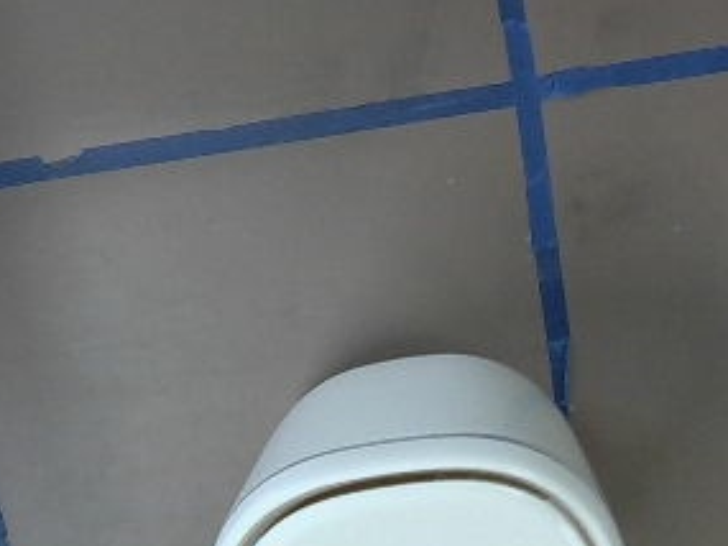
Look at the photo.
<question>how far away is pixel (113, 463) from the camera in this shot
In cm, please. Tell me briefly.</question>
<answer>Looking through the camera, pixel (113, 463) is about 49.0 cm away.</answer>
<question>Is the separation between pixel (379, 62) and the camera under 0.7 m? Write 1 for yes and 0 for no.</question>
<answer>1</answer>
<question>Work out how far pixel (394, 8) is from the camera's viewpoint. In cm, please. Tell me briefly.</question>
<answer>Seen from the camera, pixel (394, 8) lies at a depth of 44.2 cm.</answer>
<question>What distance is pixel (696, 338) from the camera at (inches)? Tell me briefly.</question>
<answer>The estimated depth of pixel (696, 338) from the camera is 18.1 in.</answer>
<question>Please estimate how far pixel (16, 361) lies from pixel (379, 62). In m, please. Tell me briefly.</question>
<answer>The Euclidean distance from pixel (16, 361) to pixel (379, 62) measures 0.188 m.</answer>
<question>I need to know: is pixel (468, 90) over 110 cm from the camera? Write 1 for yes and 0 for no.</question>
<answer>0</answer>
